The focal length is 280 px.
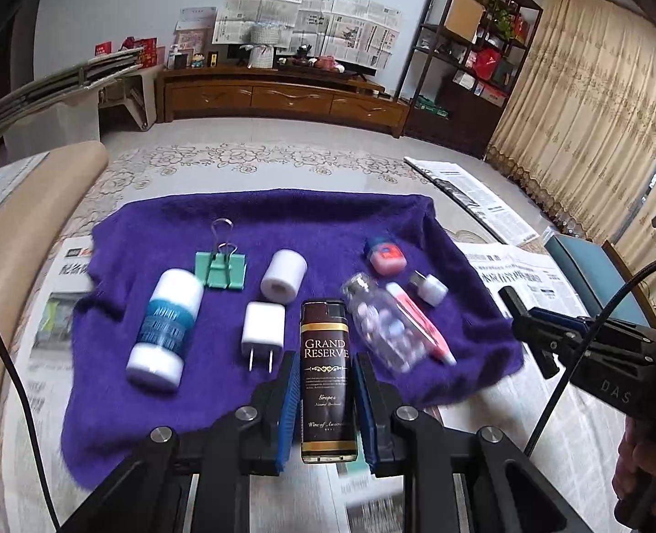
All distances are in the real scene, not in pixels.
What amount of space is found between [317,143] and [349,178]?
1313 mm

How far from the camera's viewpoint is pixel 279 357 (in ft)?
0.579

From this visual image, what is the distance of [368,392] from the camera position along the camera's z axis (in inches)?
3.34

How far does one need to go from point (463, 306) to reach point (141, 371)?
273 millimetres

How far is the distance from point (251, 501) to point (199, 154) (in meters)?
0.436

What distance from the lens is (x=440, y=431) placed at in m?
0.063

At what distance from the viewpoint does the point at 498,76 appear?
1.724 metres

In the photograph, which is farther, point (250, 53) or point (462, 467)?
point (250, 53)

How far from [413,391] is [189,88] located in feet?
6.690

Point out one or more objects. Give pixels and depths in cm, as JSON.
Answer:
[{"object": "purple towel", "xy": [284, 227], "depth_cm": 28.2}, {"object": "brown lighter", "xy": [328, 378], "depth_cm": 11.1}]

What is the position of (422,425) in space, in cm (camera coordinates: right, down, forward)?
(2.7, 4.4, 6.7)

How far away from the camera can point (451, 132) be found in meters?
2.182

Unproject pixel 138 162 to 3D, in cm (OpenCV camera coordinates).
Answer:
(-29.1, -16.8, 34.4)

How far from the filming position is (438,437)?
6.1 cm

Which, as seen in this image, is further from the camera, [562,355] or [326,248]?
[326,248]

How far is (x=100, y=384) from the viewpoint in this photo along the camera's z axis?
0.115m

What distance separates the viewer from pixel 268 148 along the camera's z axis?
0.430m

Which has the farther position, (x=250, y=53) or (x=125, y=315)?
(x=250, y=53)
